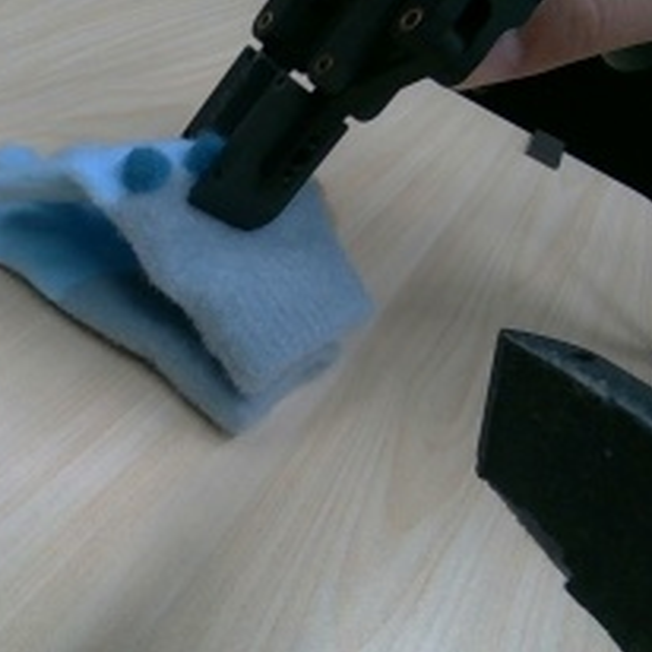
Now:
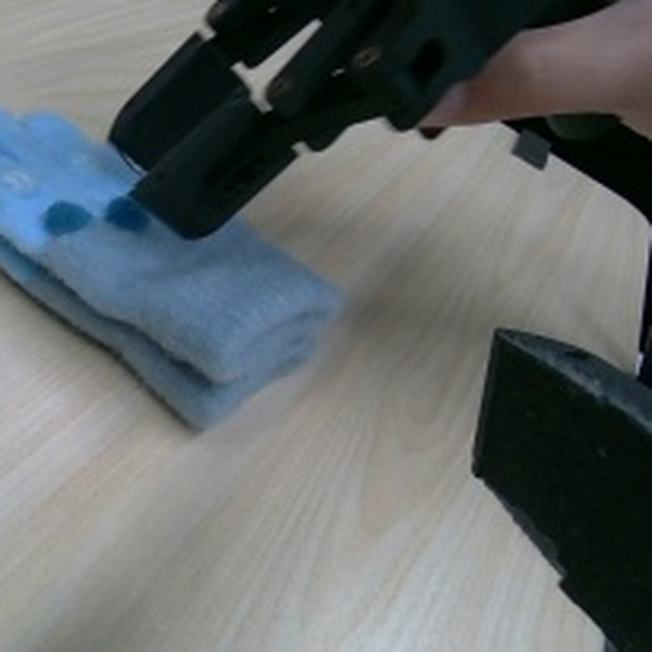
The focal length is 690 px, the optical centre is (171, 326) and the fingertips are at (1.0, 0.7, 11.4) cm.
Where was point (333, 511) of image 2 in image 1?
[362, 509]
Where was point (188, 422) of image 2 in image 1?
[220, 427]
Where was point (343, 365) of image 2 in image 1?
[366, 368]
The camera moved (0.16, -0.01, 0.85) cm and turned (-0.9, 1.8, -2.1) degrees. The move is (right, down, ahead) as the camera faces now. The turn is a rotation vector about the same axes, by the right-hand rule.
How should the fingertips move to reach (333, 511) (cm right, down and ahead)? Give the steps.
Match in image 1: (362, 509)
Lens distortion: small
Corrected for the turn = (362, 509) rotated by (0.9, -1.8, 2.1) degrees = (332, 502)
Parallax in y = 502 - 511 = -9 px, too small to triangulate
Estimated depth ≈ 18.4 cm
Right of the camera = (x - centre x) · depth / focal length = (333 - 171) · 18.4 / 690 = 4.3 cm
Down from the camera = (y - centre y) · depth / focal length = (511 - 326) · 18.4 / 690 = 4.9 cm
Offset = (right, down, depth) - fingertips = (4.3, 4.9, 18.4) - (1.0, 0.7, 11.4) = (3.3, 4.2, 7.0) cm
Between the fingers? no
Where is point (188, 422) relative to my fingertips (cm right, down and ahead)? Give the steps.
Match in image 1: (220, 427)
Lens distortion: small
Corrected for the turn = (220, 427) rotated by (0.9, -1.8, 2.1) degrees = (195, 417)
Parallax in x = 195 - 188 = 7 px, too small to triangulate
Estimated depth ≈ 18.8 cm
Right of the camera = (x - centre x) · depth / focal length = (188 - 171) · 18.8 / 690 = 0.5 cm
Down from the camera = (y - centre y) · depth / focal length = (422 - 326) · 18.8 / 690 = 2.6 cm
Offset = (right, down, depth) - fingertips = (0.5, 2.6, 18.8) - (1.0, 0.7, 11.4) = (-0.5, 1.9, 7.4) cm
Between the fingers? no
